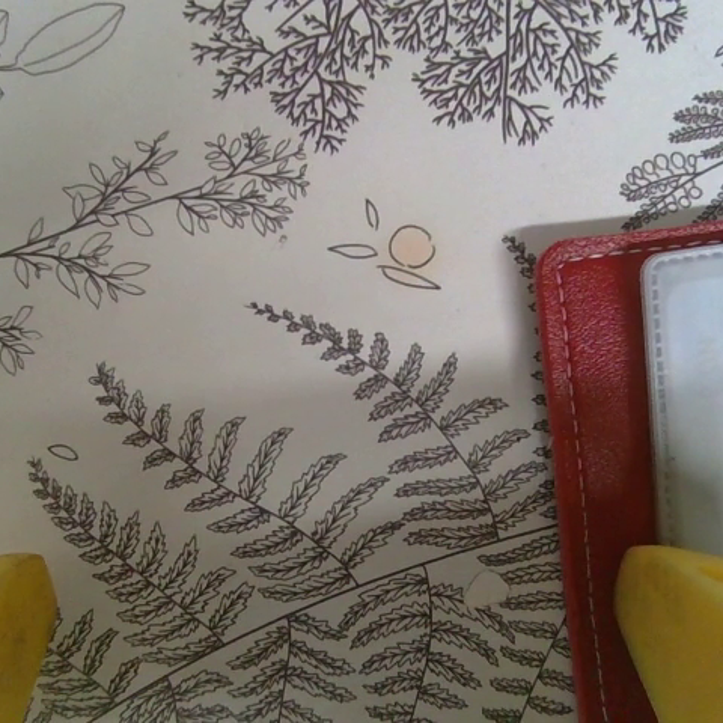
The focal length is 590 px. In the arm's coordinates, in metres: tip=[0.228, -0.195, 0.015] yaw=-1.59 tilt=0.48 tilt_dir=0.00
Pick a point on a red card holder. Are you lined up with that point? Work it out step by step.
Red card holder: at (588, 277)
Going straight down, the gripper lands at: (341, 569)
Offset right in the picture ≈ 0.038 m
Offset up in the picture ≈ 0.047 m
Picture right, in the arm's axes = (cos(yaw), sin(yaw)) = (cos(-1.59), sin(-1.59)) = (-0.019, -1.000)
Picture up, in the arm's axes = (-sin(yaw), cos(yaw)) = (1.000, -0.019)
Move = offset right * picture right + offset up * picture up = 0.038 * (-0.019, -1.000) + 0.047 * (1.000, -0.019) = (0.046, -0.039) m
Target = tip + move = (0.228, -0.195) + (0.046, -0.039) = (0.274, -0.234) m
Distance to move = sqrt(0.046^2 + (-0.039)^2) = 0.060 m
Lined up (within 0.02 m)? 0.060 >= 0.02, so no
